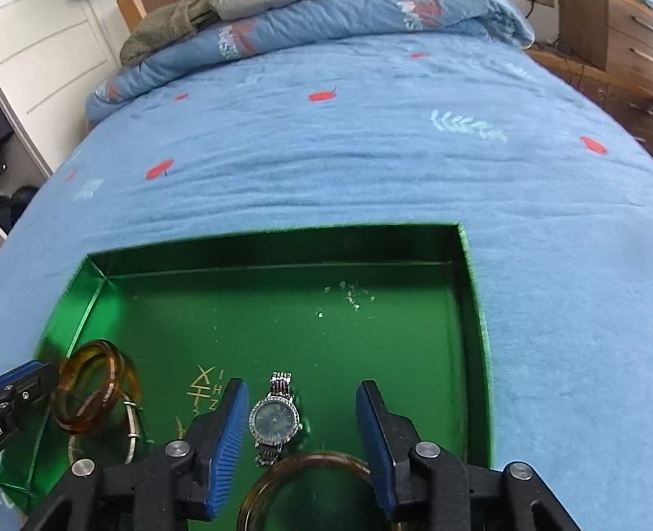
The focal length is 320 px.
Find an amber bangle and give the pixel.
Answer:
(95, 392)

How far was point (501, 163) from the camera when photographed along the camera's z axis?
272 millimetres

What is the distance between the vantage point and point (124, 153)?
19.26 inches

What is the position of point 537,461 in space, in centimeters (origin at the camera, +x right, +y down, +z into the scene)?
(10.7, 9.1, 11.2)

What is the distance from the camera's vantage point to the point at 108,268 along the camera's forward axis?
24.1cm

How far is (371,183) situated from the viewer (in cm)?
27.5

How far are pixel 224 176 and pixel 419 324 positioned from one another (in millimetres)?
256

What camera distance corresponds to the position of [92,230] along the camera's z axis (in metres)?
0.33

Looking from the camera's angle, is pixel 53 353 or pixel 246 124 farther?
pixel 246 124

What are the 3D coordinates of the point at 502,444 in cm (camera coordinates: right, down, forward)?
(8.8, 8.3, 12.3)

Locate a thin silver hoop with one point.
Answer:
[132, 443]

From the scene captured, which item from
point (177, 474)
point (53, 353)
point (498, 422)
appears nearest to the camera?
point (177, 474)

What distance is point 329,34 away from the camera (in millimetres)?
764

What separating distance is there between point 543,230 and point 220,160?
33.8cm

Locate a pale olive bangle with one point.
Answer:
[321,522]

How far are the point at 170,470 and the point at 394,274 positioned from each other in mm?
164

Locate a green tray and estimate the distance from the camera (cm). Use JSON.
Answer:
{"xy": [273, 265], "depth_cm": 21.6}

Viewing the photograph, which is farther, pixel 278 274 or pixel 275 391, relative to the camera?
pixel 278 274

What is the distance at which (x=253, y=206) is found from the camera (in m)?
0.28

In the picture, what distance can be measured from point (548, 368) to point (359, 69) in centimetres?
57.1

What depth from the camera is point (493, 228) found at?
0.22m

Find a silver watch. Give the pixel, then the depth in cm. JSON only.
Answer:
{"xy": [274, 420], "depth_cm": 13.5}
